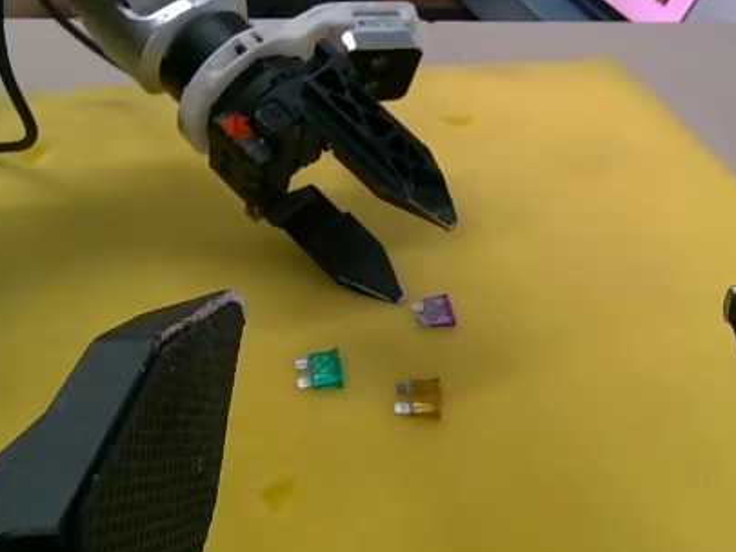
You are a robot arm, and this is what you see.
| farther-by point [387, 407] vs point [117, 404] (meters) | 0.21 |
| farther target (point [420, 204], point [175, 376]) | point [420, 204] |
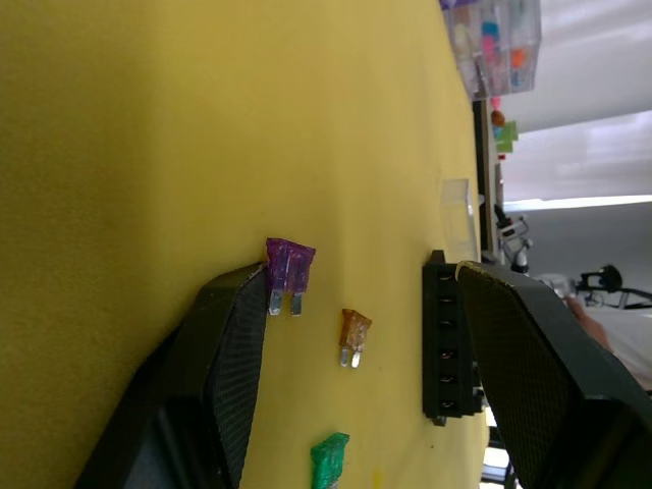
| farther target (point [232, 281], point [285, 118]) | point [285, 118] |
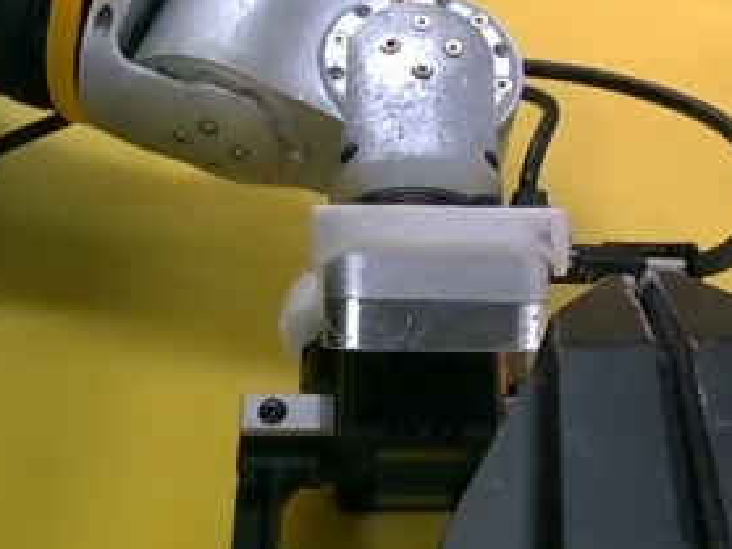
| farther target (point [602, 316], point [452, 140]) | point [452, 140] |
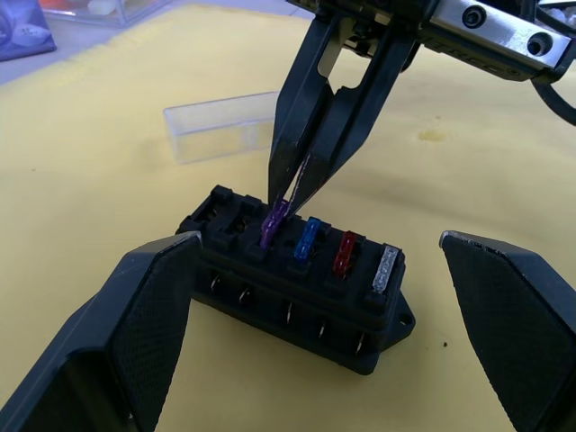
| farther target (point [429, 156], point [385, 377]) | point [429, 156] |
